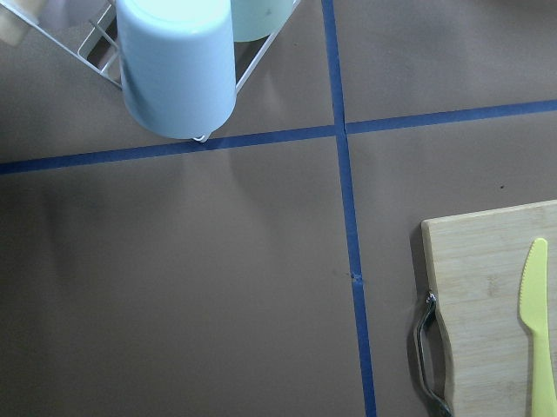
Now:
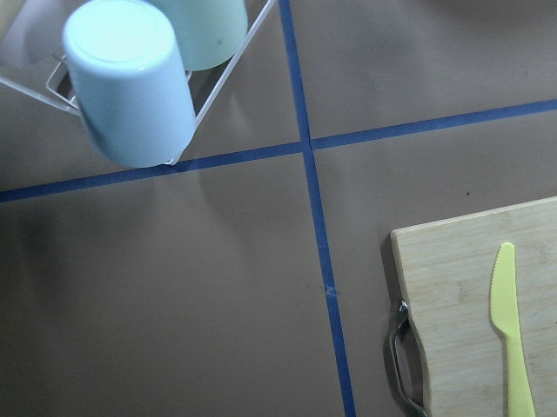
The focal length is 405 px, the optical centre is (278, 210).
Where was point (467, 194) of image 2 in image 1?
[501, 187]
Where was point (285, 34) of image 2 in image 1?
[325, 13]
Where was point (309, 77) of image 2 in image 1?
[346, 59]
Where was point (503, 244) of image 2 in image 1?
[536, 240]
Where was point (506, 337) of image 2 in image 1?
[534, 334]
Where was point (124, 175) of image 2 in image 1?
[152, 150]
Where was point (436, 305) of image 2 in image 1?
[465, 298]
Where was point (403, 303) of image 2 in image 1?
[431, 295]
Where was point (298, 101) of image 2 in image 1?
[333, 83]
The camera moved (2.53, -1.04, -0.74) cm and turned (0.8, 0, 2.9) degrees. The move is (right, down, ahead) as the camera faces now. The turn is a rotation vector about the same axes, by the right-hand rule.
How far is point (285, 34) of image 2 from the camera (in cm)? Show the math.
In image 1: (325, 13)
Lens distortion: small
Without the rotation = (325, 13) rotated by (-0.8, 0, -2.9) degrees = (315, 18)
Shift in x = 315 − 285 = 30 px
Pixels from centre = 315 − 278 = 37 px
Depth = (focal length × move right − pixels from centre × move ahead) / shift = (405 × 2.53 − 37 × (-0.74)) / 30 = (1024.65 − (-27.38)) / 30 = 1052.03 / 30 = 35.1 cm
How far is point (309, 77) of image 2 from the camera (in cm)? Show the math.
In image 1: (346, 59)
Lens distortion: small
Without the rotation = (346, 59) rotated by (-0.8, 0, -2.9) degrees = (338, 62)
Shift in x = 338 − 309 = 29 px
Pixels from centre = 338 − 278 = 60 px
Depth = (focal length × move right − pixels from centre × move ahead) / shift = (405 × 2.53 − 60 × (-0.74)) / 29 = (1024.65 − (-44.4)) / 29 = 1069.05 / 29 = 36.9 cm
